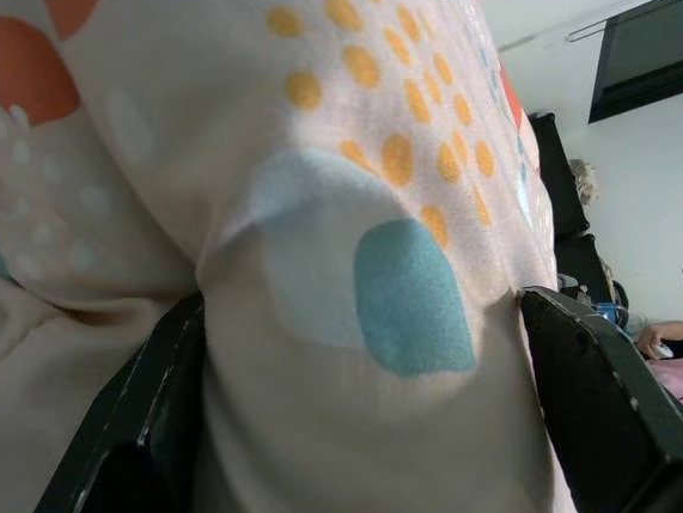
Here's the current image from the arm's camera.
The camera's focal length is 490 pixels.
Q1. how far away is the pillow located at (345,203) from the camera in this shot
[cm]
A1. Around 7.4 centimeters.

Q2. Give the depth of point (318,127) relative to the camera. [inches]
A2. Around 2.9 inches.

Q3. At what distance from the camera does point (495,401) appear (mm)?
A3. Around 84 millimeters.

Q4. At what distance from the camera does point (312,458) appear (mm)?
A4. Around 74 millimeters.

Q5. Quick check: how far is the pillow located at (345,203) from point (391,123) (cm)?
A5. Around 1.9 centimeters.

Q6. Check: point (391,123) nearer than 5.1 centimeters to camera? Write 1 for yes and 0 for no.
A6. 0

